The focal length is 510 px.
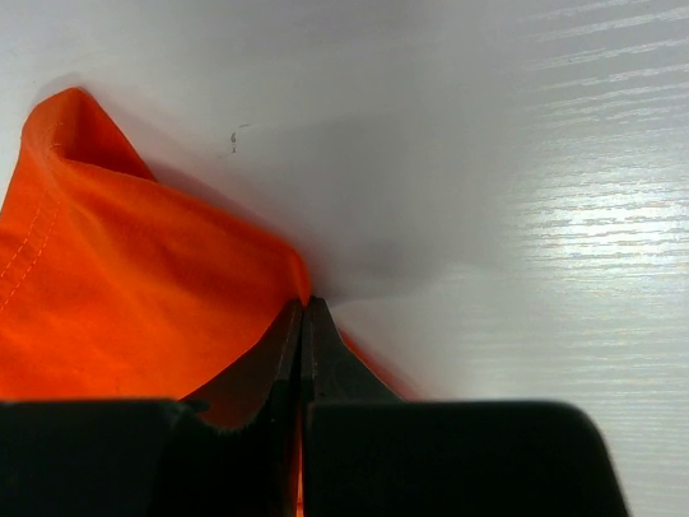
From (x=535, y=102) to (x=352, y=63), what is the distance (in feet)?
0.14

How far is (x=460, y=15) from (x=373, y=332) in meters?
0.09

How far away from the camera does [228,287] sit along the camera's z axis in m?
0.15

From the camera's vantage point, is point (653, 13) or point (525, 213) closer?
point (653, 13)

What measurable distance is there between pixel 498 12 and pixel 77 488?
0.11 metres

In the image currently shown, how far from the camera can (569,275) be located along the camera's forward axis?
5.13 inches

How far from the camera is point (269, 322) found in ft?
0.49

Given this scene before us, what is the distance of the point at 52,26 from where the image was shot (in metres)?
0.12

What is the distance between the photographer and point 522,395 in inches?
6.12

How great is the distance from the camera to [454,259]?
135 millimetres

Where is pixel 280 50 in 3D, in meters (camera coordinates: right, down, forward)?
(-0.015, -0.048, 0.114)

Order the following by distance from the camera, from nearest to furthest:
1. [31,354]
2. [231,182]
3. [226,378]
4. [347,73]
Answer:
[226,378]
[347,73]
[231,182]
[31,354]

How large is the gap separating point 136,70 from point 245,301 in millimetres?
69

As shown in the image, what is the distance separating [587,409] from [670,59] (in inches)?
3.94

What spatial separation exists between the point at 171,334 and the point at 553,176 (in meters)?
0.12

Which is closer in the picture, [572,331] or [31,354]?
[572,331]

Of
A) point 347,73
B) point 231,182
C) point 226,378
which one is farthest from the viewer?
point 231,182

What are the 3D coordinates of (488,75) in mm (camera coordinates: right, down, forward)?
(31, -39, 108)

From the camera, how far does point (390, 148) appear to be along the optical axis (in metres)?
0.12

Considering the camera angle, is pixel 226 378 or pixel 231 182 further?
pixel 231 182

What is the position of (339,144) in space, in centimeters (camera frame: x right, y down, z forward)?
(-0.1, -2.8, 12.4)

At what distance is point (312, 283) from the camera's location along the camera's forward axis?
0.15 meters

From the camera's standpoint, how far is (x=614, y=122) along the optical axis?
0.11m
